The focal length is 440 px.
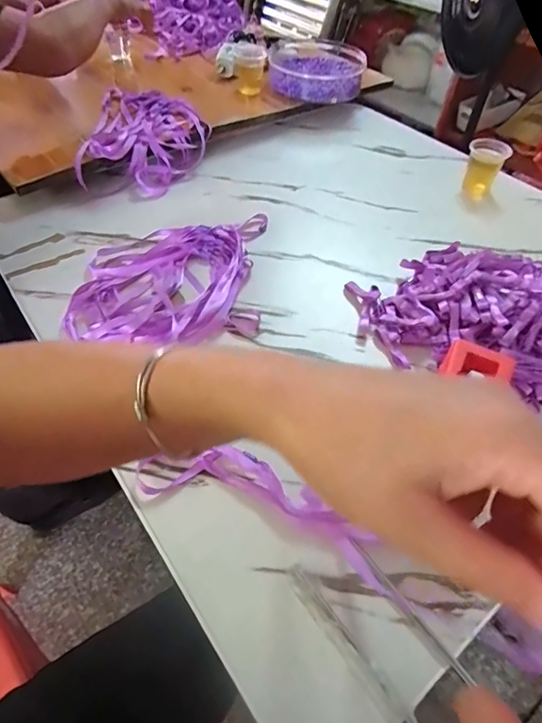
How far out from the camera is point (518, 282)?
0.511 m

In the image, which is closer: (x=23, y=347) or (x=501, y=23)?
(x=23, y=347)

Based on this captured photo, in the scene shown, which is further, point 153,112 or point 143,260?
point 153,112

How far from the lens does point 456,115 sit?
1.588 meters

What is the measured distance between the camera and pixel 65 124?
107.4 cm

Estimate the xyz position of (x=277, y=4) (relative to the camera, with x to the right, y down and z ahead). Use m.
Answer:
(0.036, -1.830, 2.243)

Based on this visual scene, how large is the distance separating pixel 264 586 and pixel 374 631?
8.6 centimetres

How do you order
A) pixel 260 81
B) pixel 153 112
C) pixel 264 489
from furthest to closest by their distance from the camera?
pixel 260 81
pixel 153 112
pixel 264 489

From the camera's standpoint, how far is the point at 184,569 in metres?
0.349

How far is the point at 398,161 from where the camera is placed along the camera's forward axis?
82.5cm

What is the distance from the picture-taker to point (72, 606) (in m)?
0.964

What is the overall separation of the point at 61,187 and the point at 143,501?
0.539 metres

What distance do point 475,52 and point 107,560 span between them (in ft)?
5.128

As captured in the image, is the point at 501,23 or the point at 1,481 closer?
the point at 1,481

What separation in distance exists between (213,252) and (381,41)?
2038 mm

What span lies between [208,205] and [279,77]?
0.402m

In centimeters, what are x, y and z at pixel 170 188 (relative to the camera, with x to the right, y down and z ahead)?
(-16.6, -28.5, 72.3)

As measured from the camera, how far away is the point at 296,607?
329 mm

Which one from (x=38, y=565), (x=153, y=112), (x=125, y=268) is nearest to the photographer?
(x=125, y=268)

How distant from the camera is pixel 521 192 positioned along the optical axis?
74.8 cm

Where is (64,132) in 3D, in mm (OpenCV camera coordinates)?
(-514, -569, 1090)

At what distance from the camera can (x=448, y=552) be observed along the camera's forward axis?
0.138m

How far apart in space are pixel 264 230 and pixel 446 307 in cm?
28.8
